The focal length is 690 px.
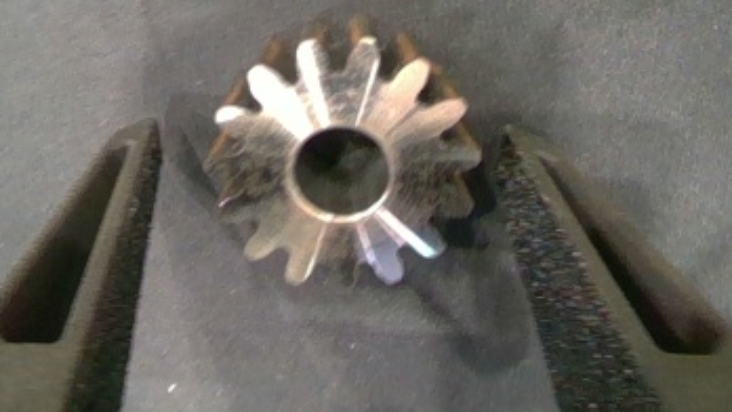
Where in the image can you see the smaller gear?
[341, 177]

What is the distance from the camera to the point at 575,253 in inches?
3.80

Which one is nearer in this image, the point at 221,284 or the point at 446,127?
the point at 446,127

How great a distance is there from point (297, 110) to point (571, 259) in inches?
1.88

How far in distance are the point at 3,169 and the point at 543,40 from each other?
0.108 m

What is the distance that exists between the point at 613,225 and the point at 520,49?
3.9 cm

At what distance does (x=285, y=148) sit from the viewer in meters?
0.115

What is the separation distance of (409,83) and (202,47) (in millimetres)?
40

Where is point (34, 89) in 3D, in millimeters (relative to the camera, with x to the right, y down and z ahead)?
(-65, -23, 125)

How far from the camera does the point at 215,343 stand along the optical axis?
150 mm

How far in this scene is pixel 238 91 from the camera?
0.382ft

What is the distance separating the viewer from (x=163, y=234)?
0.455 feet

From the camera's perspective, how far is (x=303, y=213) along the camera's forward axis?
0.118 meters

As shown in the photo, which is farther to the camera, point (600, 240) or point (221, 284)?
point (221, 284)

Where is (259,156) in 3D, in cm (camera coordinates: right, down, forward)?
(-1.8, -0.8, 11.5)

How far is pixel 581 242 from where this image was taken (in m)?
0.098

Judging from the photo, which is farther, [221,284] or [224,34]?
[221,284]

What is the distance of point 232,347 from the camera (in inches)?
5.94
